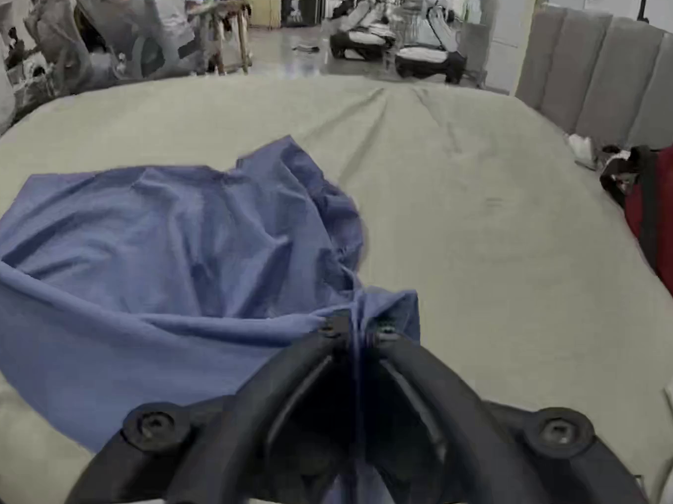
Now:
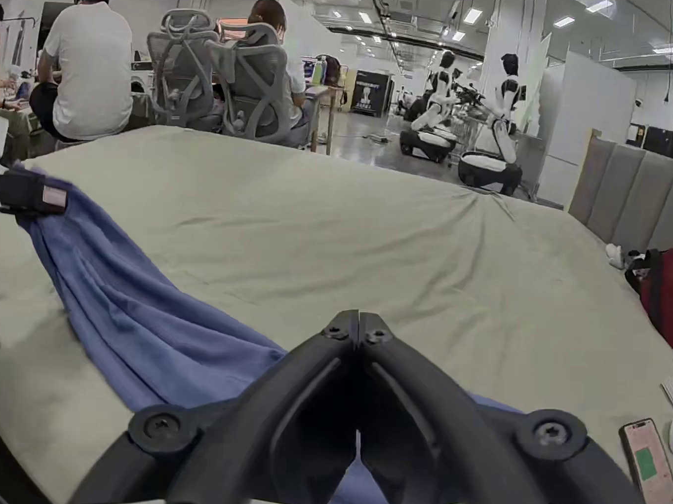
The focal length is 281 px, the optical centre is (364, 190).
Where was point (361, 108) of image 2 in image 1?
[293, 21]
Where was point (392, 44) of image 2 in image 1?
out of view
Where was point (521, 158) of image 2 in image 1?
[464, 46]
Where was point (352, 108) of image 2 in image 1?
[283, 23]
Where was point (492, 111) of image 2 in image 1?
out of view
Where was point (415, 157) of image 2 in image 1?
[348, 59]
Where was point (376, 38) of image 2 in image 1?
out of view
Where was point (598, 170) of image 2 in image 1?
[548, 42]
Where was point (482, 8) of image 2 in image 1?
out of view
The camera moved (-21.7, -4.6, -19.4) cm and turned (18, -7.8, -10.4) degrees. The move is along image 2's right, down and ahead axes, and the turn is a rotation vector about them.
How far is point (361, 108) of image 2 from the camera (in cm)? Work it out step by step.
Match in image 1: (293, 21)
Lens distortion: too large to triangulate
Depth by eye ≈ 717.8 cm
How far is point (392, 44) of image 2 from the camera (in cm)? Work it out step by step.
Match in image 1: out of view, so can't triangulate
Depth by eye ≈ 697.5 cm
